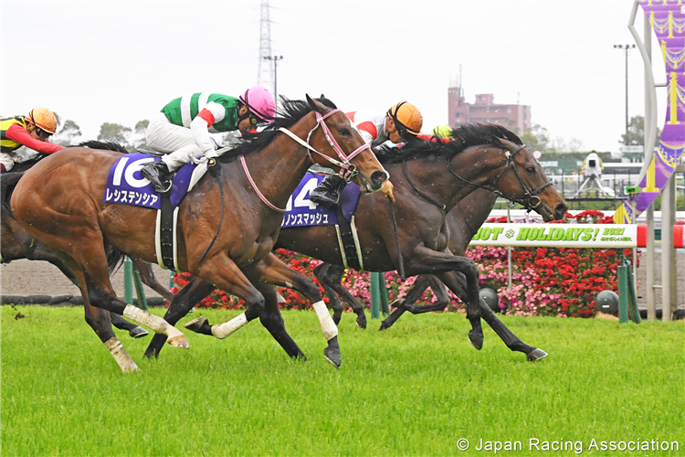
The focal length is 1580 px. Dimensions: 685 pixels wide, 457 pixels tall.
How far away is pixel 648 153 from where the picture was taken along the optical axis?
18141mm

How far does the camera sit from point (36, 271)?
2781 centimetres

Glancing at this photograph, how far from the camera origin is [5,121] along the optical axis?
515 inches

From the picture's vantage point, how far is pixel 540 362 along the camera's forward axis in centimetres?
1193

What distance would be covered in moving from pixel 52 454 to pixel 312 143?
393cm

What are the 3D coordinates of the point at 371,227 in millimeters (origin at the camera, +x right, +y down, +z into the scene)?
(227, -11, 12469)

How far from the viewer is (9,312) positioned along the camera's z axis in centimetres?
1847

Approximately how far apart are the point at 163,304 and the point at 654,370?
10.0 meters

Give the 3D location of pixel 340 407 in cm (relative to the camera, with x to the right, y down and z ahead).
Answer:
(-1, 100, 887)

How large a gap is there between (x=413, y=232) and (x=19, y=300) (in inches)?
373

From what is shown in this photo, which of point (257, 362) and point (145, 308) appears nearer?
point (257, 362)

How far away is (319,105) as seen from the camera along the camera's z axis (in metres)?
10.7

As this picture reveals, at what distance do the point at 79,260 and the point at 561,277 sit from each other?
8.69m

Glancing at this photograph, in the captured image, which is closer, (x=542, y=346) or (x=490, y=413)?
(x=490, y=413)

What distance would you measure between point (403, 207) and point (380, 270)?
27.3 inches

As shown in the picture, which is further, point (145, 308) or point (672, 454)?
point (145, 308)

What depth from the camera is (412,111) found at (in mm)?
12984

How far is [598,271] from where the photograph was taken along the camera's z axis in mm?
18312

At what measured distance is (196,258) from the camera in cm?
1046

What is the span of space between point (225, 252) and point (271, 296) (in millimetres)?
1454

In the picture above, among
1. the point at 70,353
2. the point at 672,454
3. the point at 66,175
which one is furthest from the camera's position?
the point at 70,353

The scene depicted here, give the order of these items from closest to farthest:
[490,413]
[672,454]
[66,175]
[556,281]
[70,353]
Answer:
[672,454]
[490,413]
[66,175]
[70,353]
[556,281]

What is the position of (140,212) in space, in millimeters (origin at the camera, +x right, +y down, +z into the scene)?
(-1377, -109, 10750)
